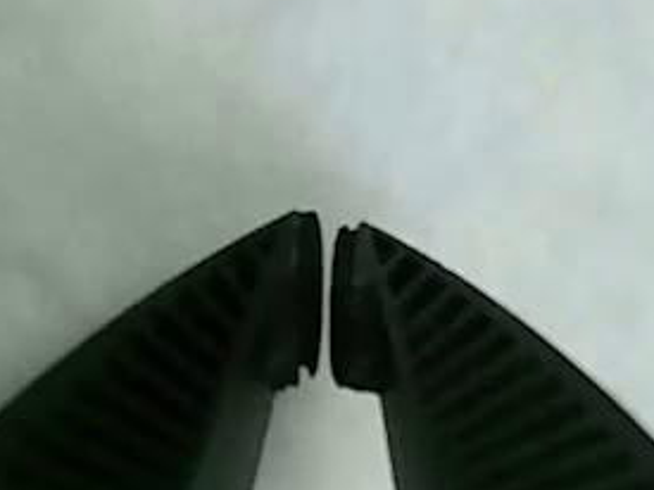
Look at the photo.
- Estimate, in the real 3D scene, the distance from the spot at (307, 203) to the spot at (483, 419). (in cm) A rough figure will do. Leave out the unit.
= 5
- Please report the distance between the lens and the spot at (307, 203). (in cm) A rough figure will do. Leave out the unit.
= 14
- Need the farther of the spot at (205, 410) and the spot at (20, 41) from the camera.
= spot at (20, 41)
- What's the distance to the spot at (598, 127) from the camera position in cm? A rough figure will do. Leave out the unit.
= 14
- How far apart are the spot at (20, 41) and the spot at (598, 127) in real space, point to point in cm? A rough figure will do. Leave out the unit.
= 7
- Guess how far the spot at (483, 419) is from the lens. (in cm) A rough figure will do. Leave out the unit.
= 10
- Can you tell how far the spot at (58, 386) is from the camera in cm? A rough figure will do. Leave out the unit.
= 10
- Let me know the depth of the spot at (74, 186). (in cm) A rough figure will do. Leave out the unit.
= 14
